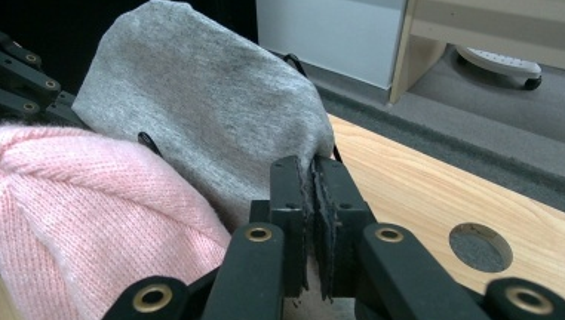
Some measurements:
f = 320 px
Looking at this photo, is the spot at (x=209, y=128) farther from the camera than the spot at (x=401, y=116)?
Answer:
Nope
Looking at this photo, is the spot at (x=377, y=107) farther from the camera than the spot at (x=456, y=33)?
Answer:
Yep
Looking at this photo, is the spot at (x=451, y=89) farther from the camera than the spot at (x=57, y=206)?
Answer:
Yep
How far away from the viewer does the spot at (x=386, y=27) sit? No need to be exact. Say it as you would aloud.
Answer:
One hundred twenty-six centimetres
